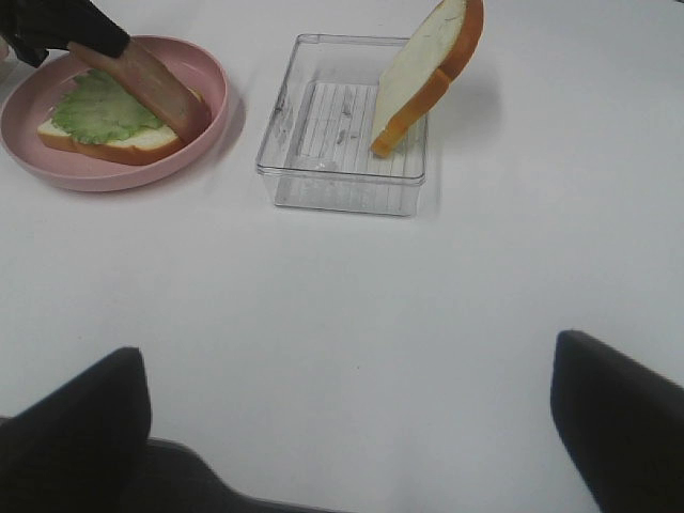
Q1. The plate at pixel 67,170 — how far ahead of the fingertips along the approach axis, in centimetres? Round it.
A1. 37 centimetres

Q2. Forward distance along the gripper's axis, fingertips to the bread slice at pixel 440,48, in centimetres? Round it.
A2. 33 centimetres

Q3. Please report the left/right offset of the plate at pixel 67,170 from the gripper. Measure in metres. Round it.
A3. Left by 0.23 metres

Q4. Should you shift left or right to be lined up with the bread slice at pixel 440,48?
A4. Right

